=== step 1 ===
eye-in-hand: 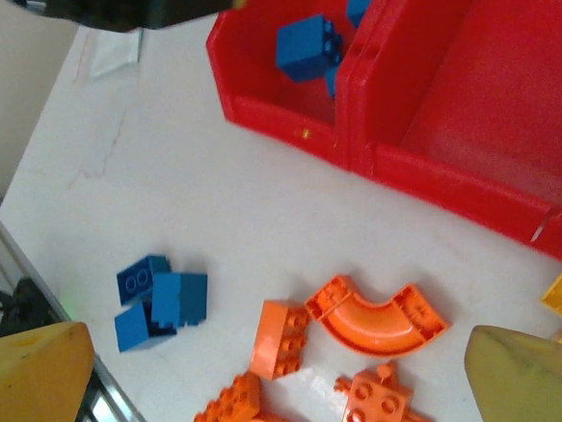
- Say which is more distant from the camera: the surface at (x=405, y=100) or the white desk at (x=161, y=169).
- The white desk at (x=161, y=169)
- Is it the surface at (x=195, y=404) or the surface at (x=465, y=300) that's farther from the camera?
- The surface at (x=195, y=404)
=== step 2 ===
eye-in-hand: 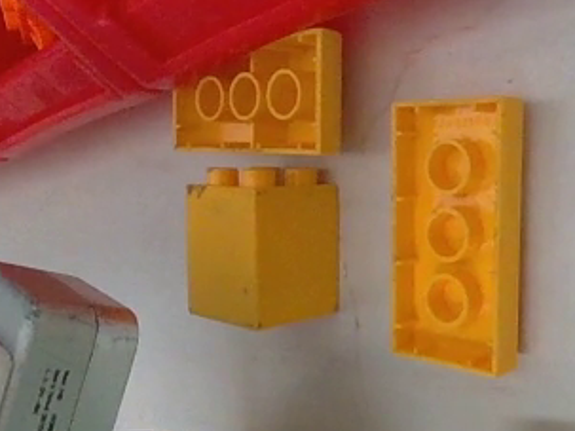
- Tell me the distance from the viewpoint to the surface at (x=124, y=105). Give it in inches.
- 9.9 inches
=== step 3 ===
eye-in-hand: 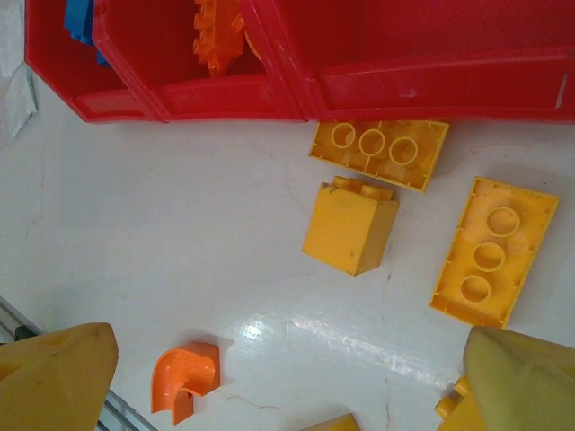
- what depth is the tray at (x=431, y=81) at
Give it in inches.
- 5.4 inches
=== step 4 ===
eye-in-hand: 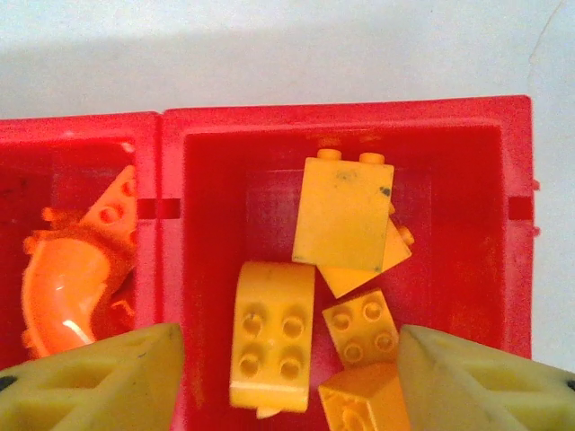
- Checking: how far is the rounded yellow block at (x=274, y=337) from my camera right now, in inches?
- 5.4 inches
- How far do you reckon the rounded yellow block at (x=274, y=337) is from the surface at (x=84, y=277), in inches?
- 3.3 inches
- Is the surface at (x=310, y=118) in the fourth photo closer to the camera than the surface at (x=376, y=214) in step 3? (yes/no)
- Yes
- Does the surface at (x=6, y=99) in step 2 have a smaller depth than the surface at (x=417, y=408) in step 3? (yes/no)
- No
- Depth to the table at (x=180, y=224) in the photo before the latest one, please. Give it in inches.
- 11.5 inches
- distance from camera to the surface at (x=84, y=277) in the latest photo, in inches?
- 5.8 inches
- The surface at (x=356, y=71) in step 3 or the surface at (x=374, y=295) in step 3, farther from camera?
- The surface at (x=374, y=295) in step 3
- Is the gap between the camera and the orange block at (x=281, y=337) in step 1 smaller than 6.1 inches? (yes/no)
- No
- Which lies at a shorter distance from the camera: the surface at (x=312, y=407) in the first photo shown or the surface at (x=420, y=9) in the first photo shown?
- The surface at (x=420, y=9) in the first photo shown
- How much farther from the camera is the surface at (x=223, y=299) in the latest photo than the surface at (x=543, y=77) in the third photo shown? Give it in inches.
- 1.4 inches
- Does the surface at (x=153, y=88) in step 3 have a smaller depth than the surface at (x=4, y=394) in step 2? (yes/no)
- No
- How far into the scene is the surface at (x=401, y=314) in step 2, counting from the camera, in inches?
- 7.3 inches
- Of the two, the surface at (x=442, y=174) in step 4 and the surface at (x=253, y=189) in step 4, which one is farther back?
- The surface at (x=253, y=189) in step 4
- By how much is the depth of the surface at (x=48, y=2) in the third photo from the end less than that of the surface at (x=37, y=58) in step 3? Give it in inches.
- 2.5 inches
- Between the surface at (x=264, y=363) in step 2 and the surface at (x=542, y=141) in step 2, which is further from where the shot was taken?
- The surface at (x=264, y=363) in step 2
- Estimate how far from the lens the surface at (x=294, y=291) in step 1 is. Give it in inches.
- 11.0 inches
